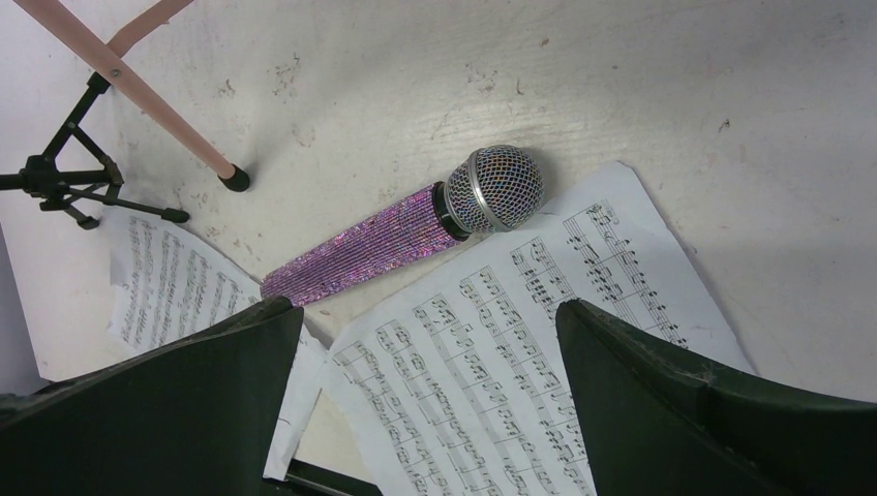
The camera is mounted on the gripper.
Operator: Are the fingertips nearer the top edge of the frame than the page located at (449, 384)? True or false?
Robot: true
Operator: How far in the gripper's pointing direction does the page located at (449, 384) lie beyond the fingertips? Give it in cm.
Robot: approximately 5.4 centimetres
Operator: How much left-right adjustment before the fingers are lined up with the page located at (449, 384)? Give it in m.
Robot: 0.014 metres to the right
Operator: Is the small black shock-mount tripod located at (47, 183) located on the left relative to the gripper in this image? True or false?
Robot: true
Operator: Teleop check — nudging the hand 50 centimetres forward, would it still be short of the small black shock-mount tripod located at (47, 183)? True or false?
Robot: false
